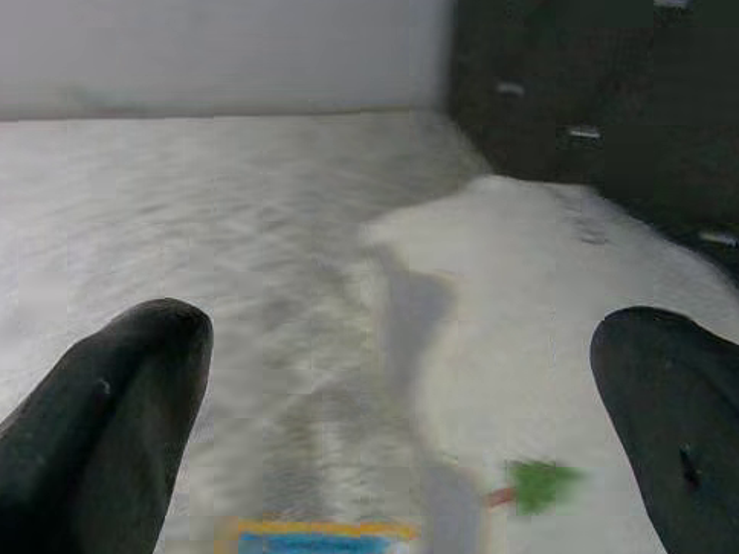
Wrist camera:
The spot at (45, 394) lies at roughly 6.8 cm from the camera.
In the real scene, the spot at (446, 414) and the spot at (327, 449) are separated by 16.7 cm, point to point.
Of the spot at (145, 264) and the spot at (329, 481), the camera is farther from the spot at (145, 264).
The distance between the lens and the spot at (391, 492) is 55.1 cm.
